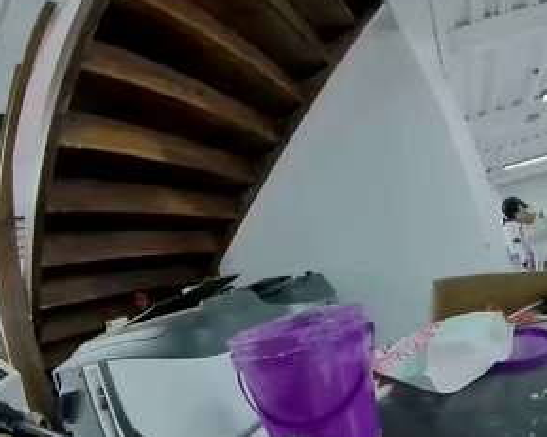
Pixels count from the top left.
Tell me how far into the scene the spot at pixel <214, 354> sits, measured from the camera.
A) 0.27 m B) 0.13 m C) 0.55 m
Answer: C
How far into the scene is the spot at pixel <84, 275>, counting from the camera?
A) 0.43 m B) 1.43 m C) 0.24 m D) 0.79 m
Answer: B
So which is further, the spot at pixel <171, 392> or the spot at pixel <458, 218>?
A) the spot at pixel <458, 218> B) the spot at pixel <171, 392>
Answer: A
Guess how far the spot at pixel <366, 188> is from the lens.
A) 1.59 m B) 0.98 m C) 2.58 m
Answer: A
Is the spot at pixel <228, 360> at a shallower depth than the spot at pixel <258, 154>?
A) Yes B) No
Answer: A
